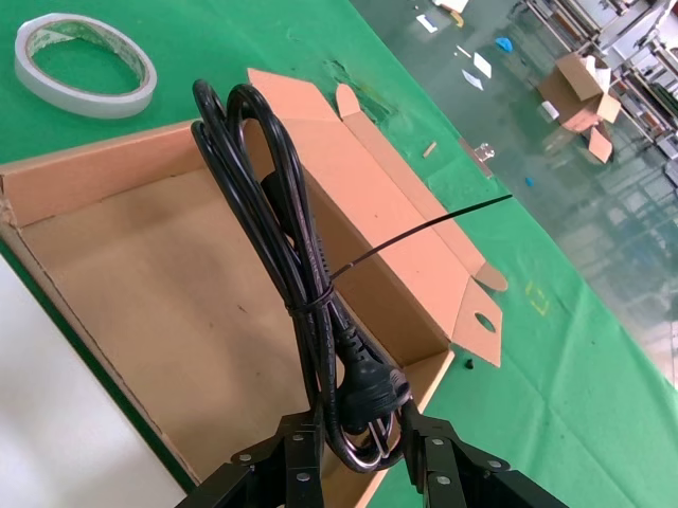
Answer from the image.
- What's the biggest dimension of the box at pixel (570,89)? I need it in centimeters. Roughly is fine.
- roughly 65 cm
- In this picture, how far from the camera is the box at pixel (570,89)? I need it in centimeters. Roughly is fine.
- roughly 372 cm
